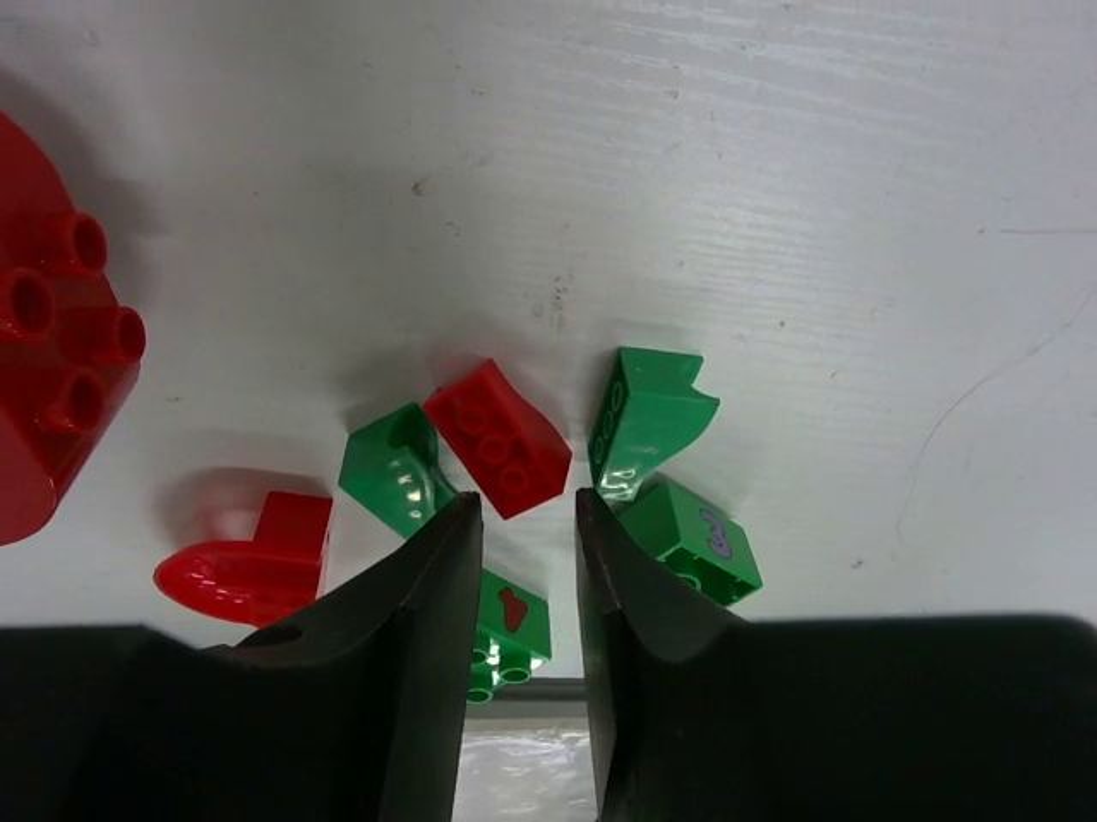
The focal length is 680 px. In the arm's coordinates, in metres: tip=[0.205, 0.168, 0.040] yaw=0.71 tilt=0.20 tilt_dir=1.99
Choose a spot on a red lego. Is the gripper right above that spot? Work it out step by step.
Red lego: pixel (504, 440)
Spot straight below the gripper: (527, 496)
Error right in the image ≈ -0.005 m
Error up in the image ≈ 0.013 m
Image right, in the arm's axes = (cos(yaw), sin(yaw)) = (cos(0.71), sin(0.71)) = (0.758, 0.652)
Image up, in the arm's axes = (-sin(yaw), cos(yaw)) = (-0.652, 0.758)
Move = error right × image right + error up × image up = -0.005 × (0.758, 0.652) + 0.013 × (-0.652, 0.758) = (-0.012, 0.007) m
Target = tip + move = (0.205, 0.168) + (-0.012, 0.007) = (0.193, 0.175) m
Distance to move = √((-0.012)² + 0.007²) = 0.014 m
Lined up (within 0.02 m)? 0.014 < 0.02, so yes
